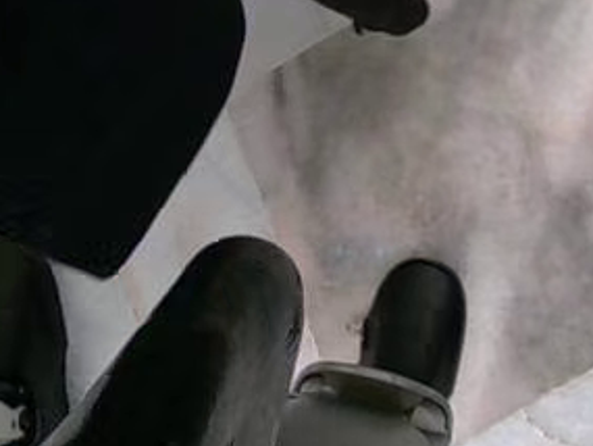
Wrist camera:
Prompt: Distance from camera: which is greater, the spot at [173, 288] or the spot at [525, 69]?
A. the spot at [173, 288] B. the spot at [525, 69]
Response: B.

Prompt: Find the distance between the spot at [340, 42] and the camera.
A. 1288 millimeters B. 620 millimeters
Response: B.

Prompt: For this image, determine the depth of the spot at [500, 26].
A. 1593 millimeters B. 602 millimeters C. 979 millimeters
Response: B.

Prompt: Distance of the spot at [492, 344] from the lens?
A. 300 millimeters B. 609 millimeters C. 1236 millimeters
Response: B.

